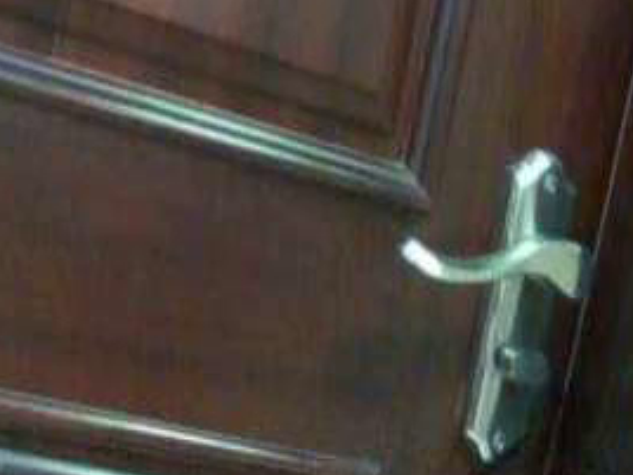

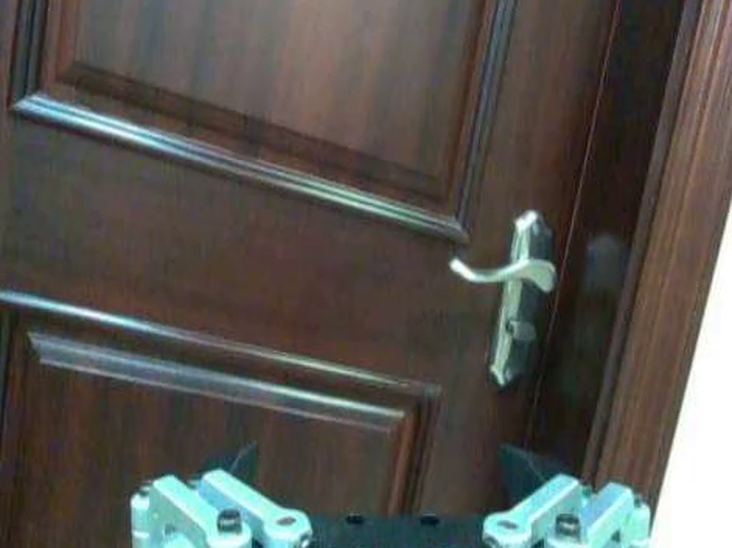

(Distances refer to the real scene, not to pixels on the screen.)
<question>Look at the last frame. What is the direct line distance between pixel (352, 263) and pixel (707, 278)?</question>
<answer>About 33.4 centimetres</answer>
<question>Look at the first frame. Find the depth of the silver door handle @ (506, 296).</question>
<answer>About 48.6 centimetres</answer>
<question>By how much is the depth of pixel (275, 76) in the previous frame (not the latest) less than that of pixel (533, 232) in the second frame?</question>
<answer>11.7 centimetres</answer>
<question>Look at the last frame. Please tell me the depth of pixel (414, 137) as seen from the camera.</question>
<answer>About 52.5 centimetres</answer>
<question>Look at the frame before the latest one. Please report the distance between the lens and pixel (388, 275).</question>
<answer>About 47.1 centimetres</answer>
